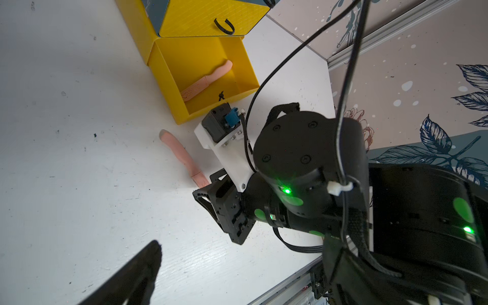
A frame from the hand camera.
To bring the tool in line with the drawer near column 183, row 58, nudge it left.
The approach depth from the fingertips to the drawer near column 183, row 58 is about 12.3 in.
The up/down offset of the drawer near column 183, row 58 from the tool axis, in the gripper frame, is 3.3 in up.
